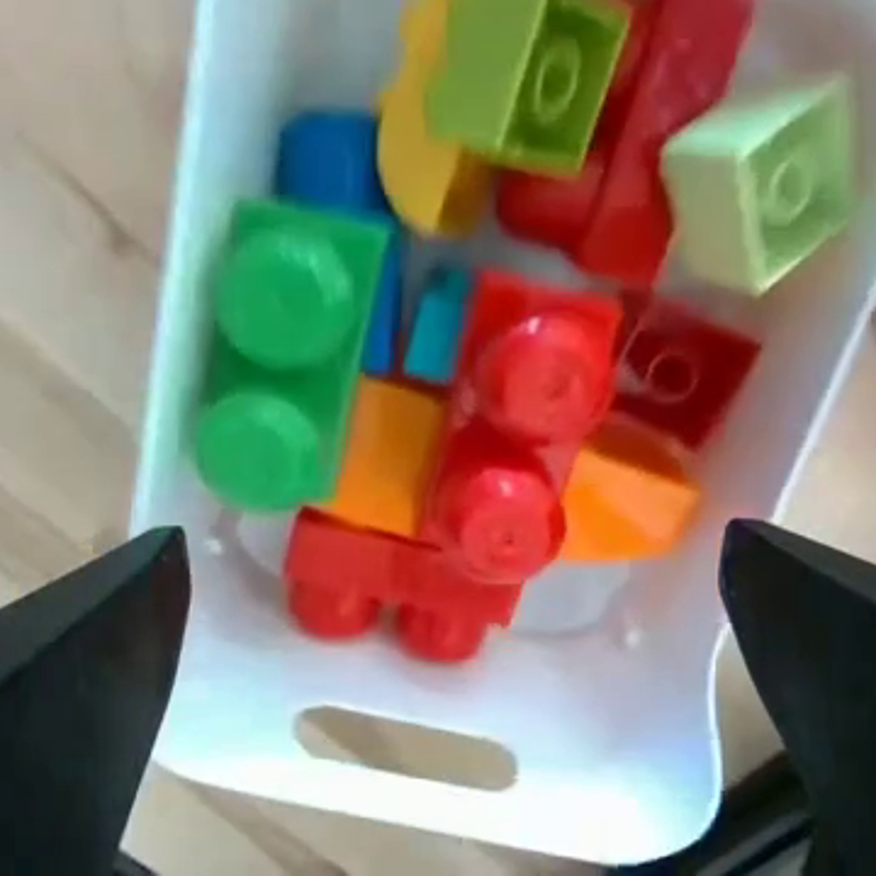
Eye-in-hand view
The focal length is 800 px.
Measured from the camera, the white tray near <264, 731> is 19 cm away.
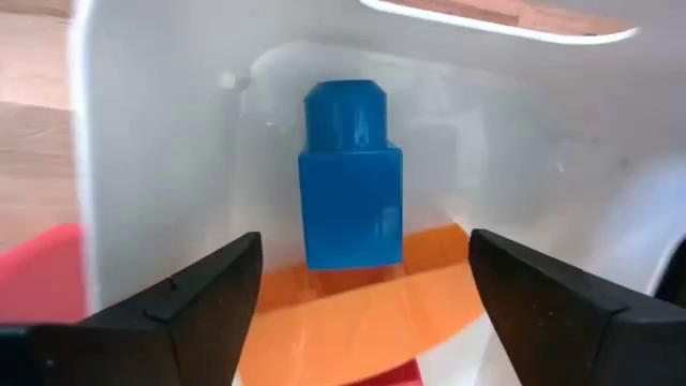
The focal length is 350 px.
Measured from the camera, the blue brick is 11 cm away.
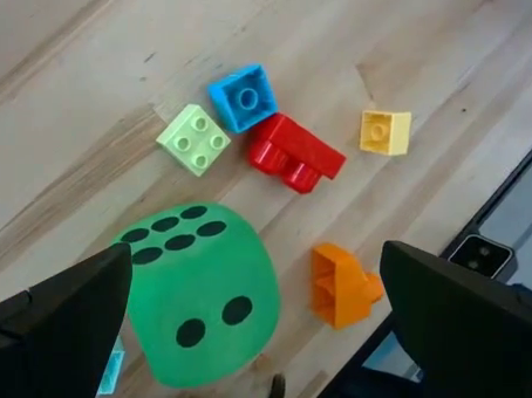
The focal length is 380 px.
Measured from the camera, the green die near <197, 293> is 19 cm away.
